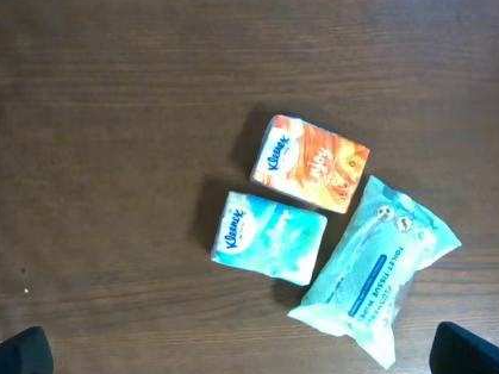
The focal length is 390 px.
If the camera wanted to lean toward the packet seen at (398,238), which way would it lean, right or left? Right.
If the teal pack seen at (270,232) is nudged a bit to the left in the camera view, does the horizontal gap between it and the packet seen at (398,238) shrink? No.
